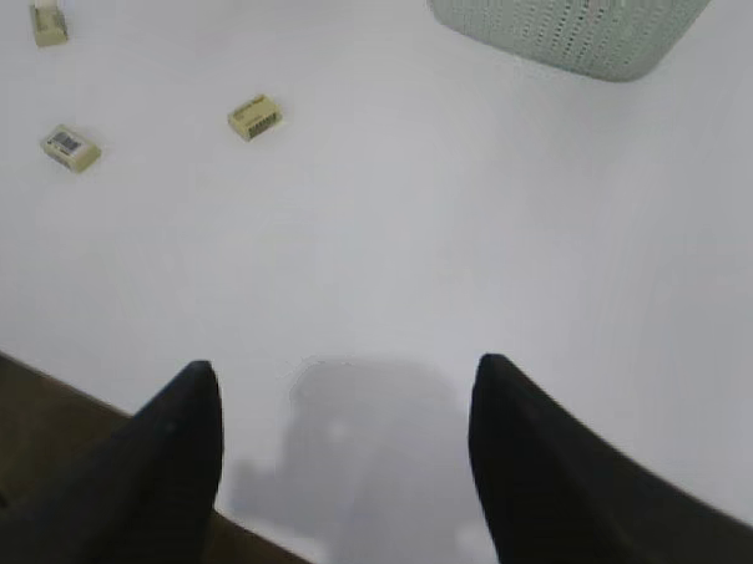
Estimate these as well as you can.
To bring the tool in line with the sage-green basket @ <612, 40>, nudge it right.
The TCP must translate sideways to align with the yellow eraser @ <258, 115>, by 57 millimeters to the left.
